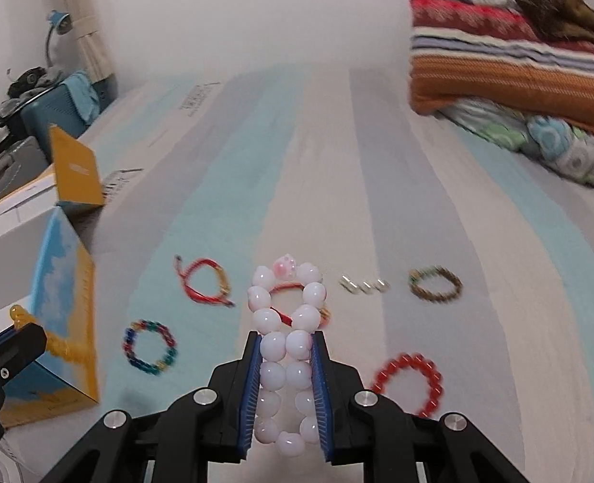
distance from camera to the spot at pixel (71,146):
14.2 inches
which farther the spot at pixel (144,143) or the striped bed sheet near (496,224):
the spot at pixel (144,143)
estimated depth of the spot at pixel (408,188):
18.9 inches
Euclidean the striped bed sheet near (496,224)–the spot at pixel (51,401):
25.4 inches
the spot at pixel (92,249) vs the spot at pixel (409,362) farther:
the spot at pixel (92,249)
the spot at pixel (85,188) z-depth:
16.3 inches
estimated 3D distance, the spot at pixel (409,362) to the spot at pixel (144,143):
31.9 inches
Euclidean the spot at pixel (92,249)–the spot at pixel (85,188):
4.4 inches
